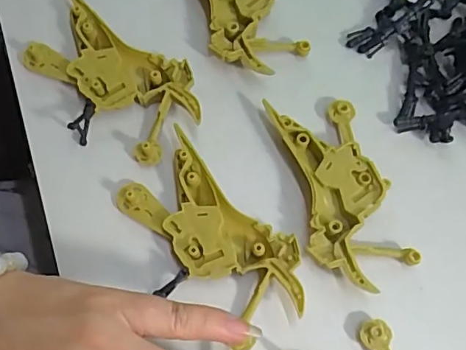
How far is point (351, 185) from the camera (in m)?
0.26
